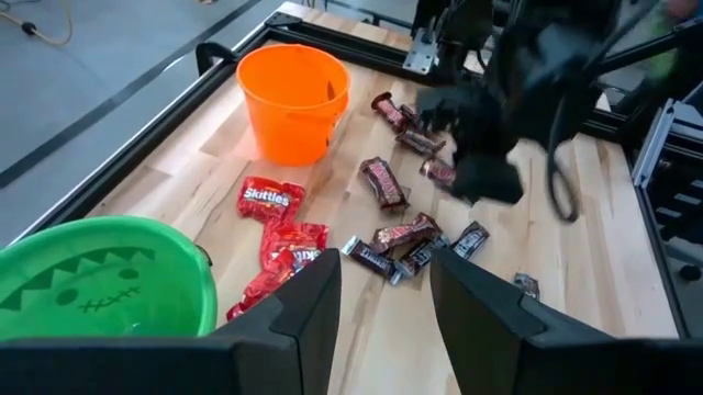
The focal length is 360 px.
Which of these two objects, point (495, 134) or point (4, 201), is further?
point (4, 201)

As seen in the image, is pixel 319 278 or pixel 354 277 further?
pixel 354 277

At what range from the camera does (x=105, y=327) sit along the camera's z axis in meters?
0.33

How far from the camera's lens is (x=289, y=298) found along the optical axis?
0.237 ft

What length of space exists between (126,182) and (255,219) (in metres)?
0.18

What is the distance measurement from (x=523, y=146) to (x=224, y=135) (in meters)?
0.50

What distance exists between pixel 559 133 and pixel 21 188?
186.7 cm

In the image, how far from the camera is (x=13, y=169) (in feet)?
4.76

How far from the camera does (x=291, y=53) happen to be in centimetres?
51.1

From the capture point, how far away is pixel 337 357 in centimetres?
36.1

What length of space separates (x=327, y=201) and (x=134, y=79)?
1958 millimetres

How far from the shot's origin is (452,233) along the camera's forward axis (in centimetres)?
48.1

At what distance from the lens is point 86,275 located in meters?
0.29

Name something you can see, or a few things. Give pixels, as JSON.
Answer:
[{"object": "orange bucket", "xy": [292, 99]}]

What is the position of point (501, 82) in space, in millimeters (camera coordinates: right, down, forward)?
(135, -109, 326)

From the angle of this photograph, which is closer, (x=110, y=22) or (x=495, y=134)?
(x=495, y=134)

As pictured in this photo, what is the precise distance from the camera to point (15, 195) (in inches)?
54.28

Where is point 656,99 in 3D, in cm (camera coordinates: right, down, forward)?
(51.3, -17.3, 59.8)
